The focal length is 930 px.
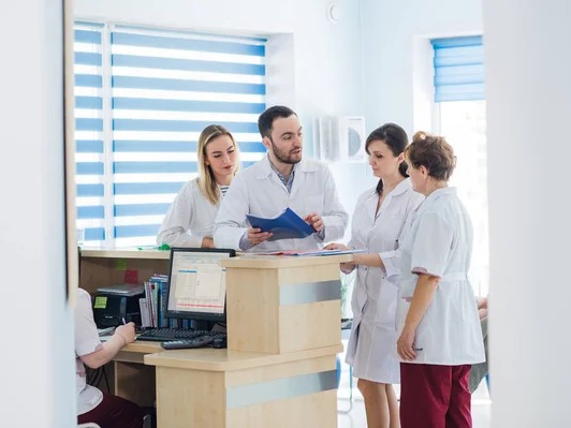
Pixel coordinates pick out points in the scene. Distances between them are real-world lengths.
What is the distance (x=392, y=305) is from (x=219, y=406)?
3.73 ft

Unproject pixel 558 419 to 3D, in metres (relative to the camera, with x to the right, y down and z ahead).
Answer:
(0.76, 0.57, 2.58)

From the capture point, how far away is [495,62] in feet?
8.60

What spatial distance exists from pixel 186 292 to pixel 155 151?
6.98 ft

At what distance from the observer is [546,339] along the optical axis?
2587mm

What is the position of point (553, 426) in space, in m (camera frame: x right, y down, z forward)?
(0.75, 0.59, 2.59)

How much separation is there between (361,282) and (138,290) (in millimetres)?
1060

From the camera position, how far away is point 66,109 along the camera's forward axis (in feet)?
8.31

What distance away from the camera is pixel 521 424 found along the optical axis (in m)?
2.64

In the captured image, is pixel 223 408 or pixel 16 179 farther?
pixel 223 408

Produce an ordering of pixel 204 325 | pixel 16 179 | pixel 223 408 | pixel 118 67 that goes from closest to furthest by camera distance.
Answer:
pixel 16 179 → pixel 223 408 → pixel 204 325 → pixel 118 67

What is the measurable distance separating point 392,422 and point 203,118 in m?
2.80

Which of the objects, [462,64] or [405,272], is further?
[462,64]

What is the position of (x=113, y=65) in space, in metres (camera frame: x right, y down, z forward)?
(-1.08, -0.93, 5.81)

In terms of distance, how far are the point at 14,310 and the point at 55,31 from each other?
0.74 meters

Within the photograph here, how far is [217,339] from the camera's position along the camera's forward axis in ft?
11.9

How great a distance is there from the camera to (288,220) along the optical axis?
143 inches

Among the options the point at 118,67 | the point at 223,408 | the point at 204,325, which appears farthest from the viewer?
the point at 118,67

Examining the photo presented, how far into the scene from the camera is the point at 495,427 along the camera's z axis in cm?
270

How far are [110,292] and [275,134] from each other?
110 centimetres

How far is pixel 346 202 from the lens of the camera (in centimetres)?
678

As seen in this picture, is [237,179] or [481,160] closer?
[237,179]

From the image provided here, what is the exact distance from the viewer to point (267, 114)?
166 inches
